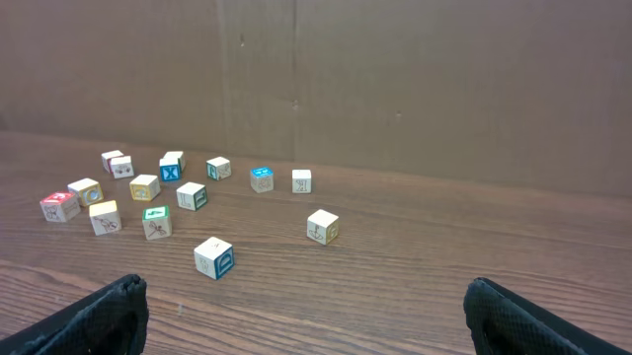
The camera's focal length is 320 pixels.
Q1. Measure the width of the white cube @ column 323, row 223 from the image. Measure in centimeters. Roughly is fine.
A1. Around 4 cm

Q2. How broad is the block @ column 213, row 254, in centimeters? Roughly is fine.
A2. Around 4 cm

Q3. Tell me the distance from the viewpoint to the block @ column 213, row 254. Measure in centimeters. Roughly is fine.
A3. Around 34 cm

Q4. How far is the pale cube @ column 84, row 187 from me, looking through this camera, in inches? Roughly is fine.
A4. Around 18 in

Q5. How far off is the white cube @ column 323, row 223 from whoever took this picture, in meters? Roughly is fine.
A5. Around 0.40 m

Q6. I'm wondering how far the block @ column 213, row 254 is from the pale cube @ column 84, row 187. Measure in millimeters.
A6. Around 269 mm

